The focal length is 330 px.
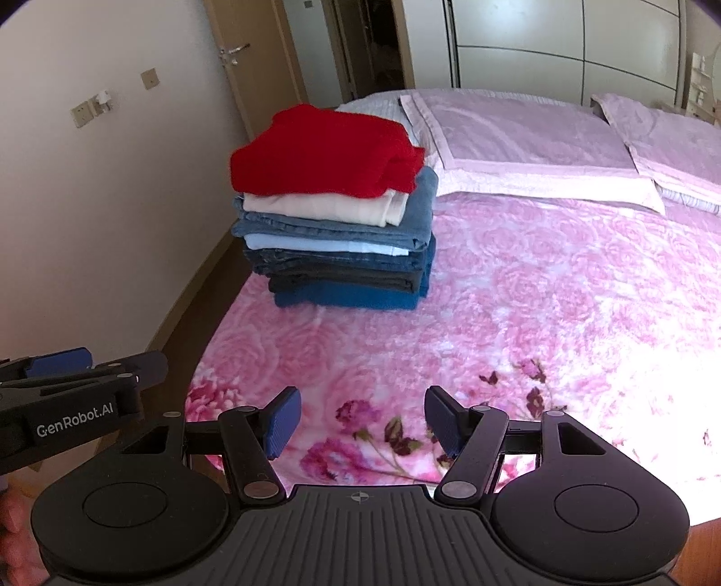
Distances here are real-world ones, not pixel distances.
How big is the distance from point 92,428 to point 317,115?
0.546 metres

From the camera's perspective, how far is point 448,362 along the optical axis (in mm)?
499

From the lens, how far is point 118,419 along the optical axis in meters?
0.128

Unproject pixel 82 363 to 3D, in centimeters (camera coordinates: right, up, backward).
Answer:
(-19.3, -2.9, -18.7)

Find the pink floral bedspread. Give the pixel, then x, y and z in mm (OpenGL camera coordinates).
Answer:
(563, 316), at (366, 9, -515)

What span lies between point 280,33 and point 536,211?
203.7cm

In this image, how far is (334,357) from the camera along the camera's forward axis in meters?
0.539

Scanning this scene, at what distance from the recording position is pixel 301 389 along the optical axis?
1.674 ft

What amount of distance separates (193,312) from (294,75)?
171.1cm

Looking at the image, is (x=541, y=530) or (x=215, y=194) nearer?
(x=541, y=530)

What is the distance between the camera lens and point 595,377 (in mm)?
426

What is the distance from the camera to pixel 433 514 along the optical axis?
5.4cm

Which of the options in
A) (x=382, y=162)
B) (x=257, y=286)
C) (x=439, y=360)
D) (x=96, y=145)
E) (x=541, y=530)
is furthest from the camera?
(x=96, y=145)

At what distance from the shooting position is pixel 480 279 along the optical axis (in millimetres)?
607

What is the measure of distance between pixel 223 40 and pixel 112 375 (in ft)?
6.285

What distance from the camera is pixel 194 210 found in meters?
1.488

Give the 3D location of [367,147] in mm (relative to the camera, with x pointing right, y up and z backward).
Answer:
(18, 232, -415)

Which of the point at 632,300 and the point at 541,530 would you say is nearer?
the point at 541,530
